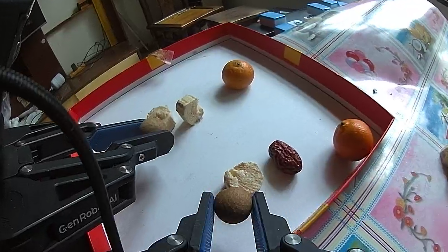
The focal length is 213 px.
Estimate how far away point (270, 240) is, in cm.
7.8
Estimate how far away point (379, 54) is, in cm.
23.6
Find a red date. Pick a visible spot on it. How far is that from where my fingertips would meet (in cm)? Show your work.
Where the fingertips would meet: at (230, 204), depth ≈ 12.9 cm
Red date: at (285, 157), depth ≈ 15.5 cm
Forward = object depth − fingertip depth = 15.5 − 12.9 = 2.6 cm
Right of the fingertips ≈ 4.1 cm
Down from the fingertips ≈ -2.8 cm
Distance = √(forward² + right² + down²) = √(2.6² + 4.1² + (-2.8)²) = 5.6 cm
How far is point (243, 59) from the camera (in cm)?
26.1
